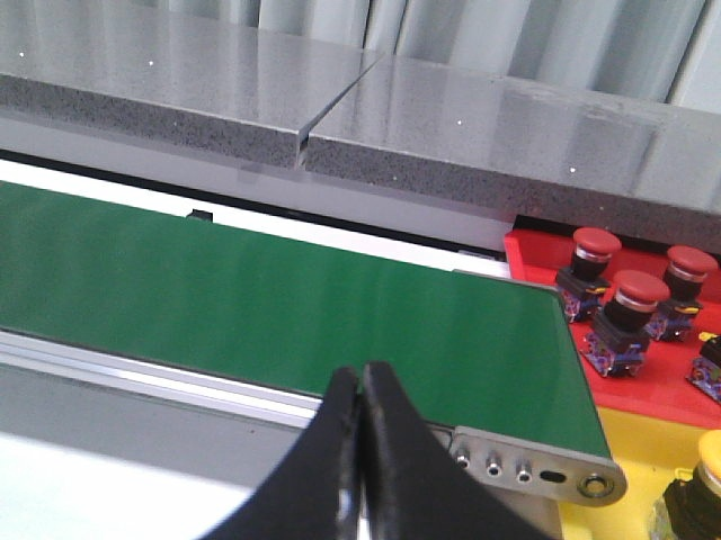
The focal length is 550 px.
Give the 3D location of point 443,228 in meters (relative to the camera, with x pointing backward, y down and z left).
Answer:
(-0.571, -0.030, -0.082)

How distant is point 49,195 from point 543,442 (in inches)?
14.29

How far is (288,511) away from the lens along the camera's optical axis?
2.61 inches

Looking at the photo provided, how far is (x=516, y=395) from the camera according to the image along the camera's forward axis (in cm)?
28.6

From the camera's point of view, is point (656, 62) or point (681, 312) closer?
point (681, 312)

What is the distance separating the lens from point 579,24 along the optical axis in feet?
3.47

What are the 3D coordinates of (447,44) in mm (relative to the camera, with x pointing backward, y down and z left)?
(-1109, -428, -167)

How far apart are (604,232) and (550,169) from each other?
107 millimetres

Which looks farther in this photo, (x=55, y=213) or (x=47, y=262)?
(x=55, y=213)

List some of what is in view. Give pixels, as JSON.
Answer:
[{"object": "red tray", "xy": [530, 257]}]

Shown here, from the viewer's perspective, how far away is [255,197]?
593mm

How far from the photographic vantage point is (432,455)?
79 millimetres

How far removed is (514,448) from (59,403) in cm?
24.2

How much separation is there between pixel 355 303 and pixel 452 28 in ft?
3.00

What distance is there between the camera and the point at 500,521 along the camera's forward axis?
0.06m

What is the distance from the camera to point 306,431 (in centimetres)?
8.7

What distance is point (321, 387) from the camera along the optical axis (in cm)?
26.8

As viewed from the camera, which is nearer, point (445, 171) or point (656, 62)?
point (445, 171)
